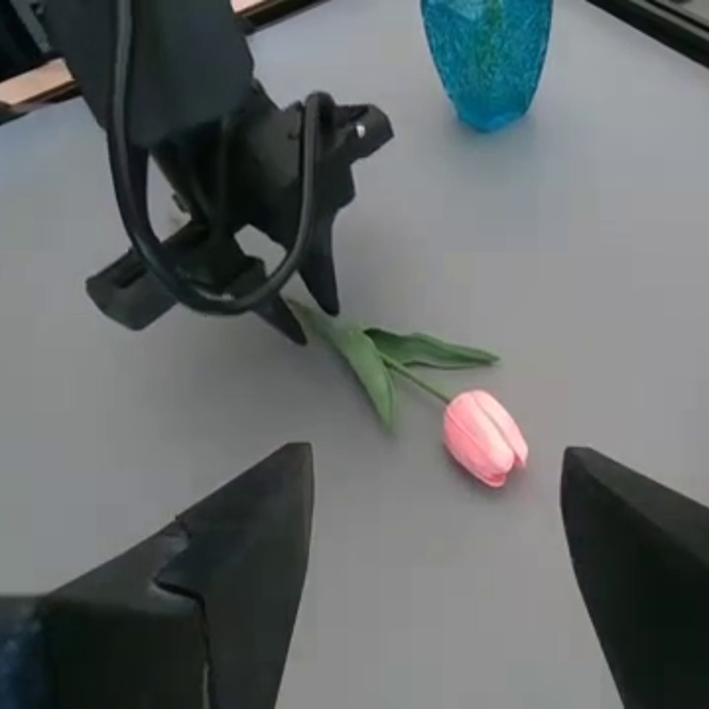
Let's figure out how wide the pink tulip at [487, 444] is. 4.4 centimeters.
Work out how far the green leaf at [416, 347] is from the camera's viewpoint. 36.3 centimeters.
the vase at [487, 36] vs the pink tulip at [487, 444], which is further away The vase.
